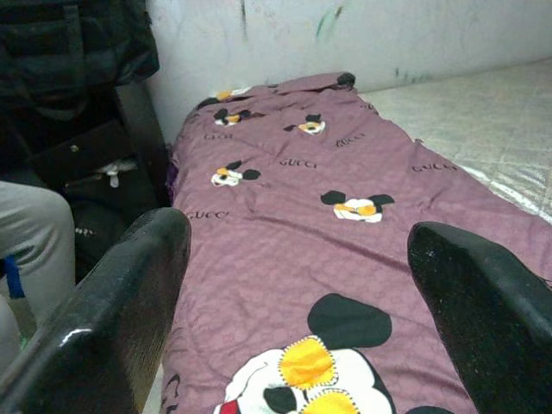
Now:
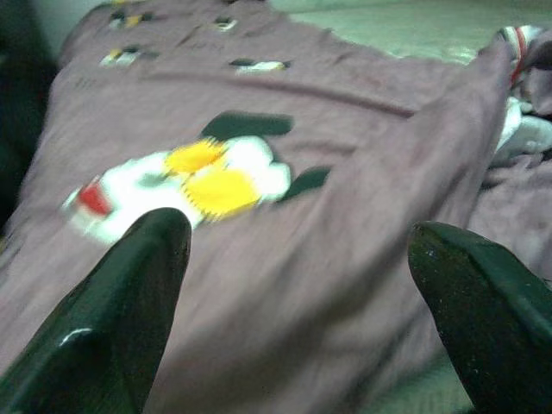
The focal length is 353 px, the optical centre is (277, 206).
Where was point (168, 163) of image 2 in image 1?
[283, 372]
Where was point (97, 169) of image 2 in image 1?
[227, 368]
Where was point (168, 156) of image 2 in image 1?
[282, 360]
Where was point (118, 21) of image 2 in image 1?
[220, 123]
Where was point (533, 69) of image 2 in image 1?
out of view
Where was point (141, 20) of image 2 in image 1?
[240, 120]
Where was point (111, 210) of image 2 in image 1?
out of view
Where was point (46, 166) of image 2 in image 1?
[183, 348]
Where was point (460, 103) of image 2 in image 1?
out of view
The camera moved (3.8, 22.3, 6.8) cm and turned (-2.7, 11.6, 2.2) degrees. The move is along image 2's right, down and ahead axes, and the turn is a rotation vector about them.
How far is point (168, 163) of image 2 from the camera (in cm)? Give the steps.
In image 1: (283, 372)
Lens distortion: small
With the camera's turn undone = (283, 372) rotated by (2.7, -11.6, -2.2) degrees = (217, 355)
Parallax in y = 355 - 163 = 192 px
Pixels from centre = 355 - 206 = 149 px
Depth = (focal length * move down - pixels from centre * move ahead) / parallax = (353 * 22.3 - 149 * 6.8) / 192 = (7871.9 - 1013.2) / 192 = 6858.7 / 192 = 35.7 cm
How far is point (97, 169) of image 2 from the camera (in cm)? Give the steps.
In image 1: (227, 368)
Lens distortion: small
With the camera's turn undone = (227, 368) rotated by (2.7, -11.6, -2.2) degrees = (159, 359)
Parallax in y = 359 - 169 = 190 px
Pixels from centre = 359 - 206 = 153 px
Depth = (focal length * move down - pixels from centre * move ahead) / parallax = (353 * 22.3 - 153 * 6.8) / 190 = (7871.9 - 1040.4) / 190 = 6831.5 / 190 = 36.0 cm
